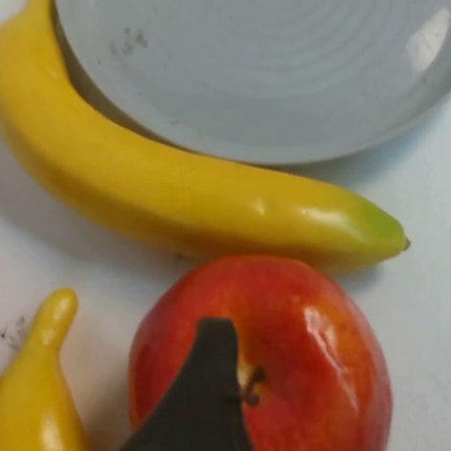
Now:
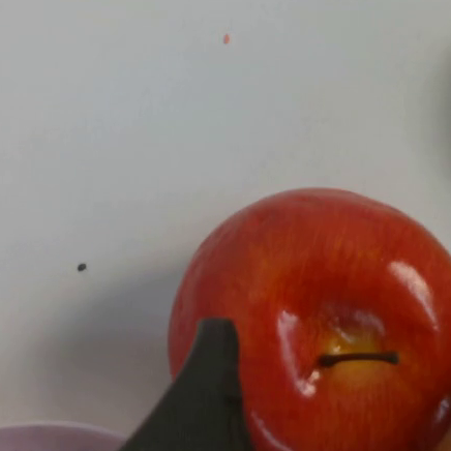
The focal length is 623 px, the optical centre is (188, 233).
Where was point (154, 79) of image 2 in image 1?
out of view
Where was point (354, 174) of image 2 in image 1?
out of view
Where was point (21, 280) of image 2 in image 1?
out of view
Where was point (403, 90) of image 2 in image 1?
out of view
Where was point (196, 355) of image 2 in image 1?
on the gripper
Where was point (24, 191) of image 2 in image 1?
out of view
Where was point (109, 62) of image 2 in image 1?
out of view
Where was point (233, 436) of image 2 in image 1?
on the gripper
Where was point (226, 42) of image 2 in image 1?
out of view
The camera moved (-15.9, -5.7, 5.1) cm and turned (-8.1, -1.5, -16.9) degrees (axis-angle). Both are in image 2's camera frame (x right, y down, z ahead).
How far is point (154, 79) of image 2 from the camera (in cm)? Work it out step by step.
Match in image 1: out of view, so can't triangulate
Depth ≈ 24.3 cm
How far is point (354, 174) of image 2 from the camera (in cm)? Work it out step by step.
Match in image 1: out of view, so can't triangulate
Depth ≈ 23.0 cm
